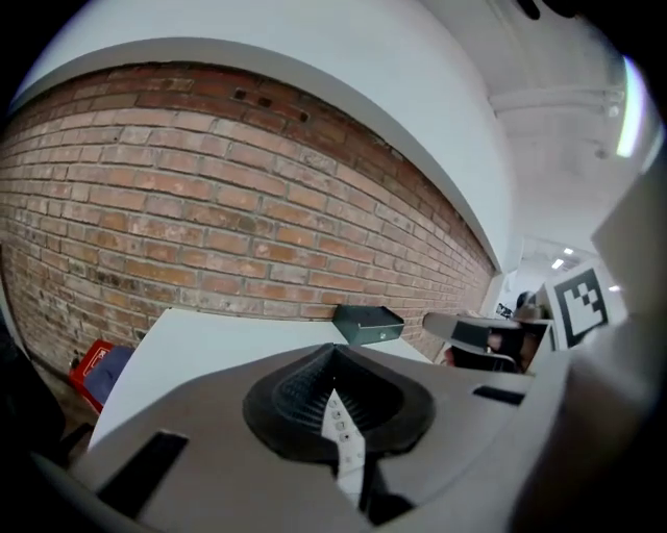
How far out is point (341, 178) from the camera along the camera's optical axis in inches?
18.10

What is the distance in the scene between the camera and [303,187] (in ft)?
1.376

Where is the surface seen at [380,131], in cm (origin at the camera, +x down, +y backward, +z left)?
(-42.8, -39.8, -14.9)

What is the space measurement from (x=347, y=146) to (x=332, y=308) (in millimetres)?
565

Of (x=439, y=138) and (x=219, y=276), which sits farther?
(x=439, y=138)

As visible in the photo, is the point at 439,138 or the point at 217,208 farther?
the point at 439,138

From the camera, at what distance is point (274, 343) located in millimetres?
378

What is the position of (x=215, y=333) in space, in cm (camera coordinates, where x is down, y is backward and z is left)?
(17.3, -33.1, 30.4)

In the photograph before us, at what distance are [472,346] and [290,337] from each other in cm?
42.4

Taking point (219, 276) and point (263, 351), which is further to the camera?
point (219, 276)

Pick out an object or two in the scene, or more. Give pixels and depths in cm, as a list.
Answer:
- brick wall (207, 229): 33.6 cm

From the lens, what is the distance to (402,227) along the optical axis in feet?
2.071

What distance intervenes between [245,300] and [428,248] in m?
0.859

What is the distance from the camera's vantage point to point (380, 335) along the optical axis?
510mm

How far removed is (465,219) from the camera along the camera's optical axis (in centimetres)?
79.3

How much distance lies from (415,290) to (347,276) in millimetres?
471

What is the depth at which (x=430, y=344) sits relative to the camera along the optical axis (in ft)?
3.900

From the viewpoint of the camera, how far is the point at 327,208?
1.531 feet
